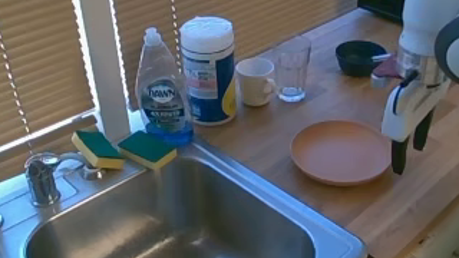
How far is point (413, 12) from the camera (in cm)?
83.3
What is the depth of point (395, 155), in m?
0.94
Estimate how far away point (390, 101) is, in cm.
85.7
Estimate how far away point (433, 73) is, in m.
0.86
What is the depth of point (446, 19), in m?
0.82
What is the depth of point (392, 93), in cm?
85.8
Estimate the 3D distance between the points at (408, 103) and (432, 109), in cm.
16.1
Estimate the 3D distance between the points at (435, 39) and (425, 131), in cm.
22.1
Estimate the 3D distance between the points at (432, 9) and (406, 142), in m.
0.23
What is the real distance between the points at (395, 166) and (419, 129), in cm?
9.2
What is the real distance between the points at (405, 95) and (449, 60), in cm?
12.0
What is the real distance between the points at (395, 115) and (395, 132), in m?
0.03
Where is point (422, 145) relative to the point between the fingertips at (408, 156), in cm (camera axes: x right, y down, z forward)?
3.1, -1.8, 2.1
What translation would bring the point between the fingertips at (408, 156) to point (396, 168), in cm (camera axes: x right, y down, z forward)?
-2.9, 1.5, -3.6
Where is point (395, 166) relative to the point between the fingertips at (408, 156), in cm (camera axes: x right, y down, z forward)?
-3.1, 1.2, -3.5
